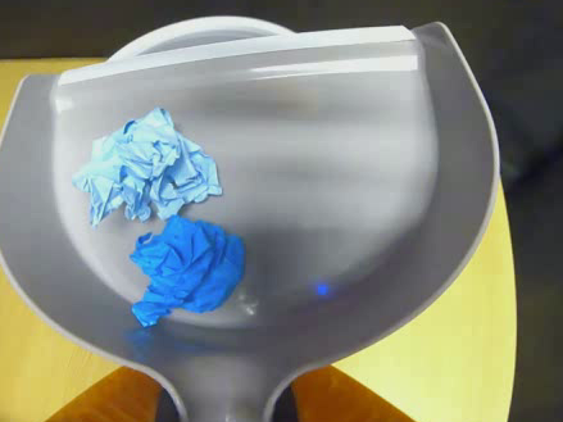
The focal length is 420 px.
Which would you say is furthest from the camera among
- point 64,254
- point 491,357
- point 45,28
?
point 45,28

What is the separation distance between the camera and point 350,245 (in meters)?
0.153

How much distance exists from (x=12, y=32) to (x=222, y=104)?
61.3cm

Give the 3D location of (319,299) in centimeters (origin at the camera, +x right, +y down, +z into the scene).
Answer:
(1.5, 3.7, 14.7)

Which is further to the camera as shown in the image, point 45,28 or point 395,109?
point 45,28

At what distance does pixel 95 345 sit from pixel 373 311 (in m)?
0.089

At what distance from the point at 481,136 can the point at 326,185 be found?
2.52 inches

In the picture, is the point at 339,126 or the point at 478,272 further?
the point at 478,272

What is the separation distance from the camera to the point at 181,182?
0.163 meters

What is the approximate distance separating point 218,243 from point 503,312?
0.378 metres

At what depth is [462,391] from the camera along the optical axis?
1.131 ft

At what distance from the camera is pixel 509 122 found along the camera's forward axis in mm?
652

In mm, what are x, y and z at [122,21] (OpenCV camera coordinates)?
(-227, -316, 509)

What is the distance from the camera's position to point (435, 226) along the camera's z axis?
0.142 m

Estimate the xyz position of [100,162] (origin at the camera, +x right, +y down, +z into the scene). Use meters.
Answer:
(-0.076, -0.023, 0.160)

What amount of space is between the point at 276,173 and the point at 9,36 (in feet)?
2.152

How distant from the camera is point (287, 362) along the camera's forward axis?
122 mm

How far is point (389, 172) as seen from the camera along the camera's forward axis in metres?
0.157

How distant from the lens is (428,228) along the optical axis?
0.471 feet

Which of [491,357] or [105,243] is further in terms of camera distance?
[491,357]

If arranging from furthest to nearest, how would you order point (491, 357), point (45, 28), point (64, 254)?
point (45, 28)
point (491, 357)
point (64, 254)

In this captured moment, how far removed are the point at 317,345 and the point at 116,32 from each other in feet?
1.964

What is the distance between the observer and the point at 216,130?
16.7 cm
